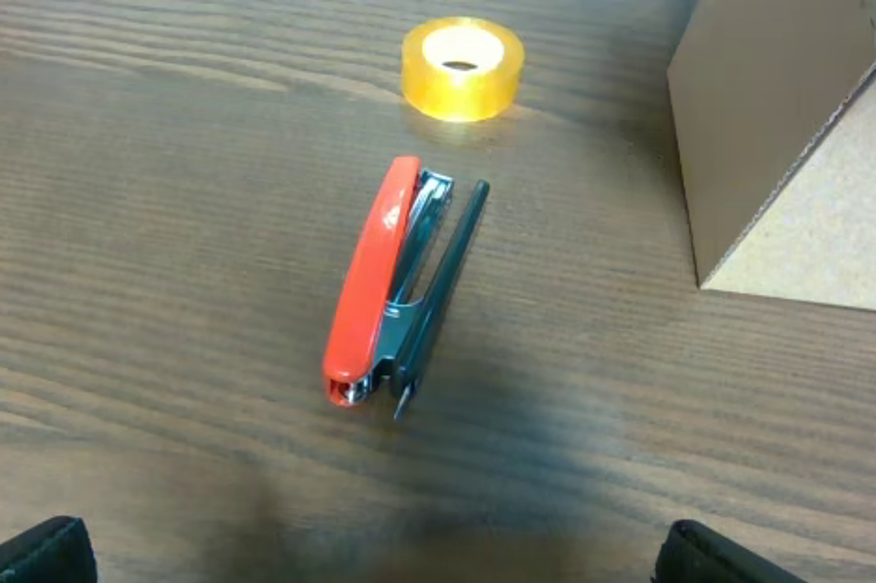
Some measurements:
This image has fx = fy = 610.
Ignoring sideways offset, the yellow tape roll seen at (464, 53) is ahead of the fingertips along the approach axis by 0.240 meters.
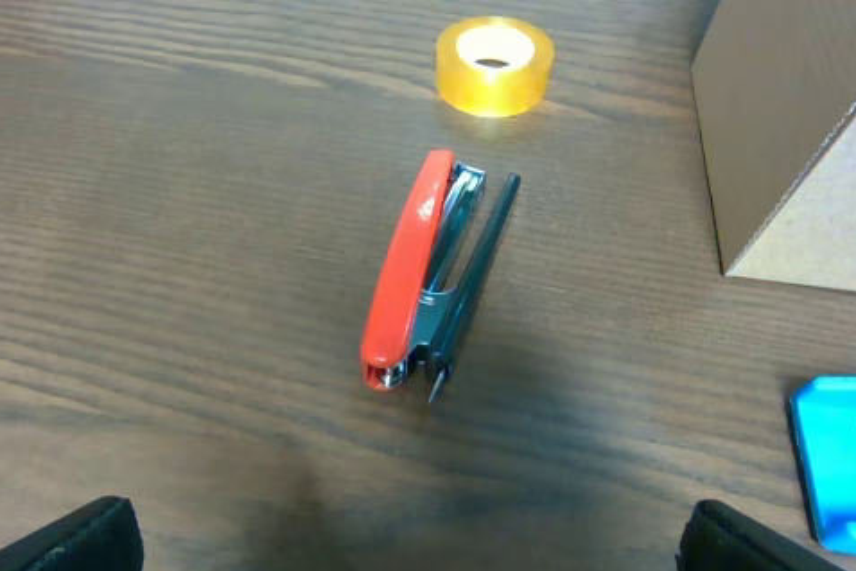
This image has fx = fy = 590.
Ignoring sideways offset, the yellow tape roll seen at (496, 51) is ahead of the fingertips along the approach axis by 0.241 meters.
